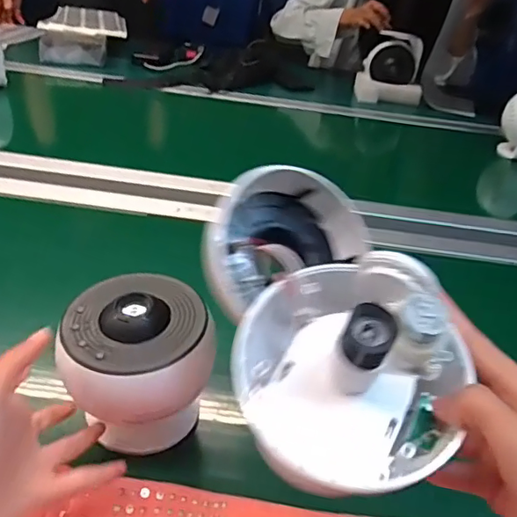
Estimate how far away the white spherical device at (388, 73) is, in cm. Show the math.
Edge pixels: (388, 30), (388, 102)
True size ~ 17.3 cm
Size in the image = 102 - 30 = 72 px
Focal length ~ 530 px
Distance from the camera = focal length * true size / size in the image = 530 * 17.3 / 72 = 127.3 cm
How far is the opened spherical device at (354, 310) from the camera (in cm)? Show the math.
Edge pixels: (260, 166), (398, 490)
True size ~ 20.2 cm
Size in the image = sqrt((398 - 260)**2 + (490 - 166)**2) = 352 px
Distance from the camera = focal length * true size / size in the image = 530 * 20.2 / 352 = 30.4 cm
